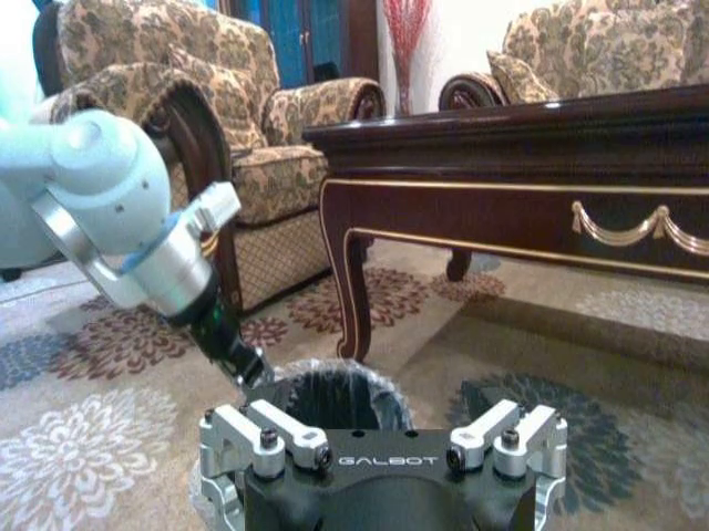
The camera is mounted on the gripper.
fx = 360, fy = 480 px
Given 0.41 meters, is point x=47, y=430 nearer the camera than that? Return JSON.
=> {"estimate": false}
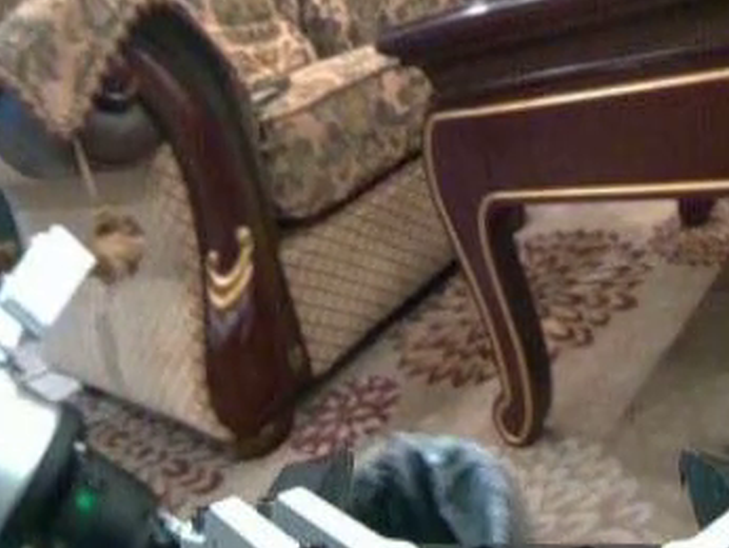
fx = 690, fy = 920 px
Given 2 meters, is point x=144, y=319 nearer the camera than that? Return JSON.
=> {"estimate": true}
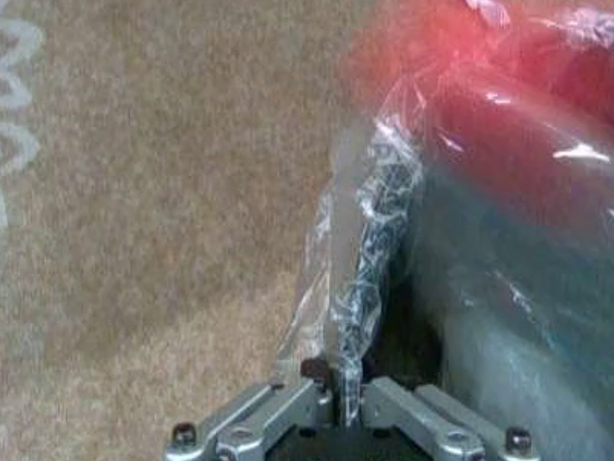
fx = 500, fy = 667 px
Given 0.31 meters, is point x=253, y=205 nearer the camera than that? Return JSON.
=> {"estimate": false}
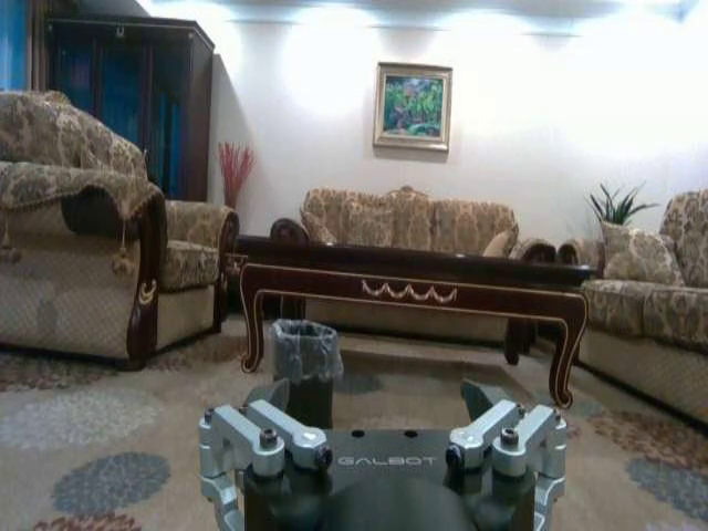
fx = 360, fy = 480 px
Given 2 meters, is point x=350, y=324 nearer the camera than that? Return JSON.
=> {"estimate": false}
